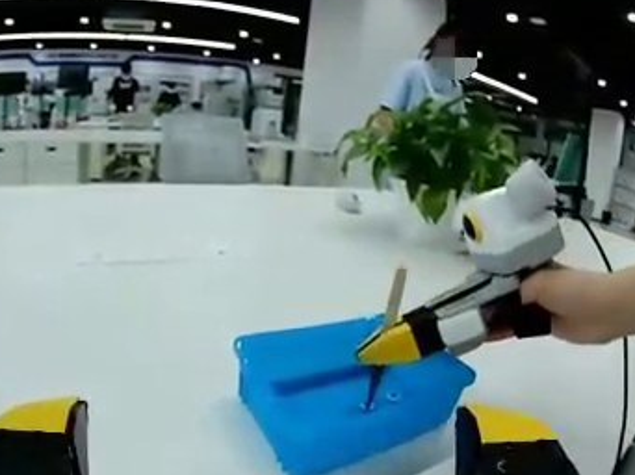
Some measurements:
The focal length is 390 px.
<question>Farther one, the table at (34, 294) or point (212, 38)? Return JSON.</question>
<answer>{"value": "point (212, 38)"}</answer>
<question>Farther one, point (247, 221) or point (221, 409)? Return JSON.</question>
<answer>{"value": "point (247, 221)"}</answer>
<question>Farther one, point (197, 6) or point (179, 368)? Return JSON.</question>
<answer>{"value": "point (197, 6)"}</answer>
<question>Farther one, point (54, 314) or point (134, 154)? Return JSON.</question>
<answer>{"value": "point (134, 154)"}</answer>
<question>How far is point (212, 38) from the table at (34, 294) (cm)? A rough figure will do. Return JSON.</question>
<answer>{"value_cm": 511}</answer>
